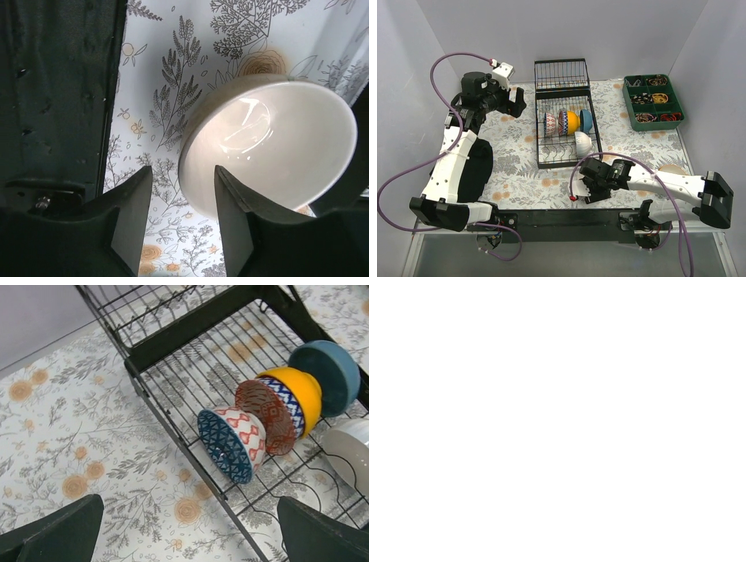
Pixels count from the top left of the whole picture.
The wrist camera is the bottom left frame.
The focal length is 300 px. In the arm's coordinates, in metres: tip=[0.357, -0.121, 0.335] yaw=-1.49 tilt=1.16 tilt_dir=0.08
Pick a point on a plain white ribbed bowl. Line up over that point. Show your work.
Plain white ribbed bowl: at (364, 459)
Going straight down, the gripper lands at: (191, 536)
Gap right in the picture: about 0.217 m
Gap up in the picture: about 0.088 m
Picture right, in the arm's axes = (cos(yaw), sin(yaw)) = (cos(-1.49), sin(-1.49)) = (0.081, -0.997)
Picture up, in the arm's axes = (-sin(yaw), cos(yaw)) = (0.997, 0.081)
Move = gap right * picture right + gap up * picture up = 0.217 * (0.081, -0.997) + 0.088 * (0.997, 0.081) = (0.105, -0.209) m
Target = tip + move = (0.357, -0.121) + (0.105, -0.209) = (0.462, -0.330) m
Length of the move = sqrt(0.105^2 + (-0.209)^2) = 0.234 m
Already lined up (within 0.02 m)? 0.234 >= 0.02, so no
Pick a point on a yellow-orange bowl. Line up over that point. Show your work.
Yellow-orange bowl: at (302, 392)
Going straight down, the gripper lands at: (191, 536)
Gap right in the picture: about 0.140 m
Gap up in the picture: about 0.171 m
Picture right, in the arm's axes = (cos(yaw), sin(yaw)) = (cos(-1.49), sin(-1.49)) = (0.081, -0.997)
Picture up, in the arm's axes = (-sin(yaw), cos(yaw)) = (0.997, 0.081)
Move = gap right * picture right + gap up * picture up = 0.140 * (0.081, -0.997) + 0.171 * (0.997, 0.081) = (0.182, -0.126) m
Target = tip + move = (0.357, -0.121) + (0.182, -0.126) = (0.539, -0.247) m
Length of the move = sqrt(0.182^2 + (-0.126)^2) = 0.221 m
Already lined up (within 0.02 m)? 0.221 >= 0.02, so no
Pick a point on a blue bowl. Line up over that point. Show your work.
Blue bowl: at (330, 367)
Going straight down, the gripper lands at: (191, 536)
Gap right in the picture: about 0.183 m
Gap up in the picture: about 0.210 m
Picture right, in the arm's axes = (cos(yaw), sin(yaw)) = (cos(-1.49), sin(-1.49)) = (0.081, -0.997)
Picture up, in the arm's axes = (-sin(yaw), cos(yaw)) = (0.997, 0.081)
Move = gap right * picture right + gap up * picture up = 0.183 * (0.081, -0.997) + 0.210 * (0.997, 0.081) = (0.224, -0.165) m
Target = tip + move = (0.357, -0.121) + (0.224, -0.165) = (0.581, -0.286) m
Length of the move = sqrt(0.224^2 + (-0.165)^2) = 0.278 m
Already lined up (within 0.02 m)? 0.278 >= 0.02, so no
